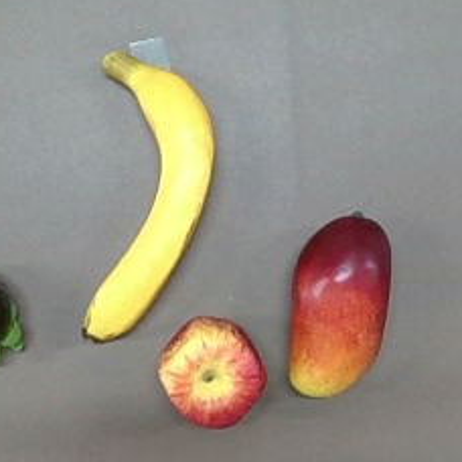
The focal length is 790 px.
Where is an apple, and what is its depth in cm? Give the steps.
Pixel: (209, 363)
Opposite edges: (176, 335), (249, 408)
Apparent size = sqrt((249 - 176)**2 + (408 - 335)**2) = 103 px
Real size ~ 6.6 cm
Depth = focal length * real size / apparent size = 790 * 6.6 / 103 = 50.6 cm
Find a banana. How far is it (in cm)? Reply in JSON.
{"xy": [177, 118], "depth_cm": 50.0}
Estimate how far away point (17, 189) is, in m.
0.537
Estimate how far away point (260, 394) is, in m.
0.506
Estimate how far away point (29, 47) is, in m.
0.523
